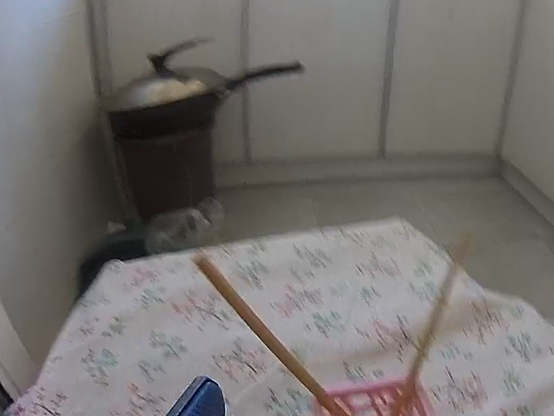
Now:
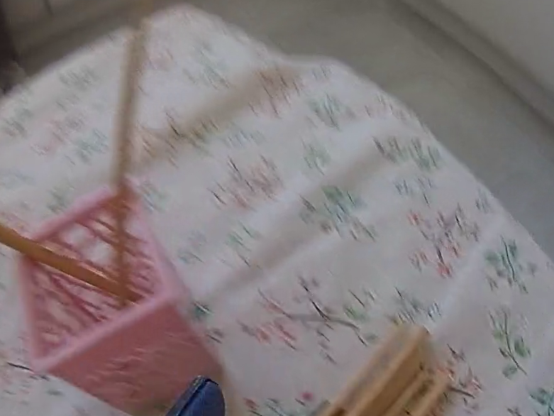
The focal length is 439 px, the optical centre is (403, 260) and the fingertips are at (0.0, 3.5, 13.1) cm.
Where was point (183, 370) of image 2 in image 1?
out of view
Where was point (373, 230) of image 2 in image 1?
out of view
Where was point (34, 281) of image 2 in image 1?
out of view
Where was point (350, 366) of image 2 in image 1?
out of view
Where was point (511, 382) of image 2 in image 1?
out of view
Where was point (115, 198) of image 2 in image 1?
[403, 387]
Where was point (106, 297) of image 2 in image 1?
out of view
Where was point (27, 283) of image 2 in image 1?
out of view
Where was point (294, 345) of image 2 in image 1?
out of view
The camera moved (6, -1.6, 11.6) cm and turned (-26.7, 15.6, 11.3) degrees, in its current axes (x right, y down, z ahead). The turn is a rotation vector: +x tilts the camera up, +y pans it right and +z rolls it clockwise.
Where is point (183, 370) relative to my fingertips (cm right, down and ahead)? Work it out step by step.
Same point in image 1: out of view, so can't triangulate
Estimated depth ≈ 21.2 cm
Right of the camera ≈ -12.0 cm
Down from the camera ≈ 6.0 cm
Offset = (right, down, depth) - fingertips = (-12.0, 6.0, 21.2) - (0.0, 3.5, 13.1) = (-12.0, 2.5, 8.1) cm
Between the fingers? no
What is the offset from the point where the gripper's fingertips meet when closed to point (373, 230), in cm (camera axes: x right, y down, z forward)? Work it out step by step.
Same point in image 1: out of view, so can't triangulate
Estimated depth ≈ 30.7 cm
Right of the camera = (x - centre x) * depth / focal length = (373 - 403) * 30.7 / 439 = -2.1 cm
Down from the camera = (y - centre y) * depth / focal length = (230 - 260) * 30.7 / 439 = -2.1 cm
Offset = (right, down, depth) - fingertips = (-2.1, -2.1, 30.7) - (0.0, 3.5, 13.1) = (-2.1, -5.6, 17.6) cm
Between the fingers? no
